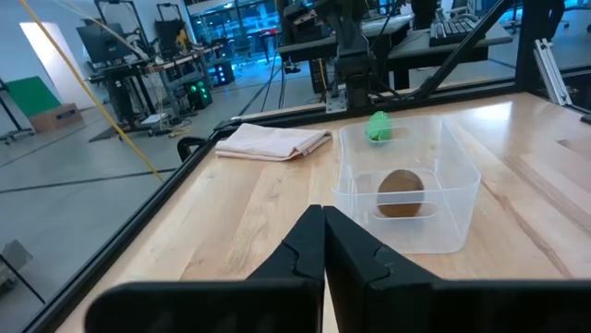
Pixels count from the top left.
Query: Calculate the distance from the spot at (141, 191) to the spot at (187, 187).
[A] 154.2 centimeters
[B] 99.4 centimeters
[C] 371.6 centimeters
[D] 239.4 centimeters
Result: D
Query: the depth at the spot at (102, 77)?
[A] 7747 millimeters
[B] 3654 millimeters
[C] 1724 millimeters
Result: B
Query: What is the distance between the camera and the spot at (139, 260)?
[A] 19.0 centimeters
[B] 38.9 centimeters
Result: B
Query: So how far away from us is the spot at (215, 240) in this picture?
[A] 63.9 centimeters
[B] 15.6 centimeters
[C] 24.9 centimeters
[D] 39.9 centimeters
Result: D
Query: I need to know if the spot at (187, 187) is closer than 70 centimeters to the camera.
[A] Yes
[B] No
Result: A
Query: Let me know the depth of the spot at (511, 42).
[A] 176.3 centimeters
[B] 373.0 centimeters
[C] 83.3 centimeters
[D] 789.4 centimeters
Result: C
